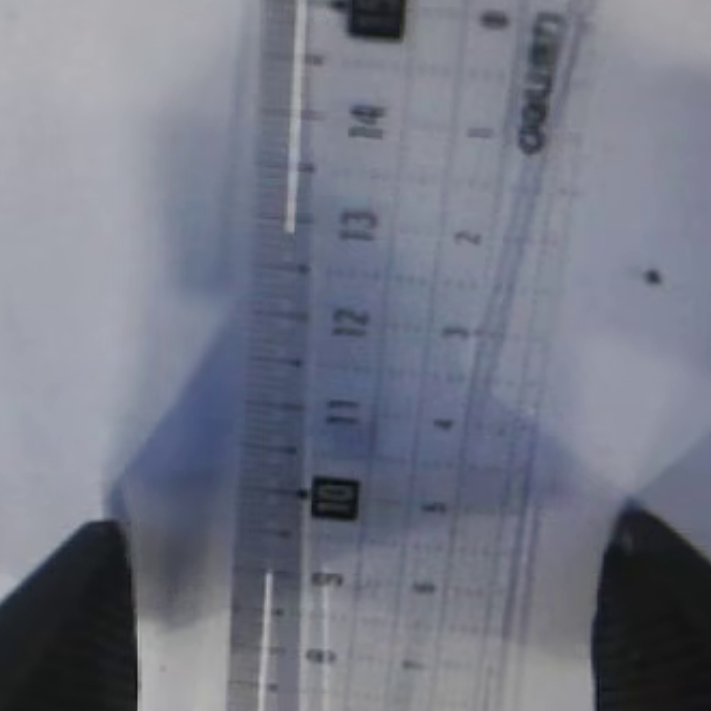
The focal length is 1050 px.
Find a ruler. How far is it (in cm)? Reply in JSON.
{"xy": [419, 65], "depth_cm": 9.6}
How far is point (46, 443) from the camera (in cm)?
11.7
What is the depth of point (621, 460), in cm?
11.3
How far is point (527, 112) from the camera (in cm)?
9.7
